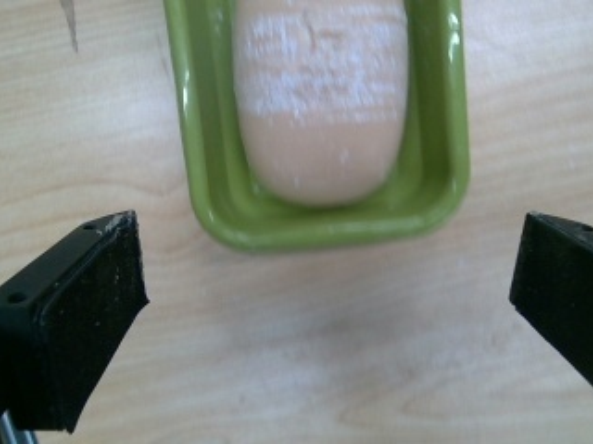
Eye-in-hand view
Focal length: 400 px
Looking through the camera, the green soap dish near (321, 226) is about 13 centimetres away.
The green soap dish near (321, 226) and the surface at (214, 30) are 8 centimetres apart.
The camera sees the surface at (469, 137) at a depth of 16 centimetres.
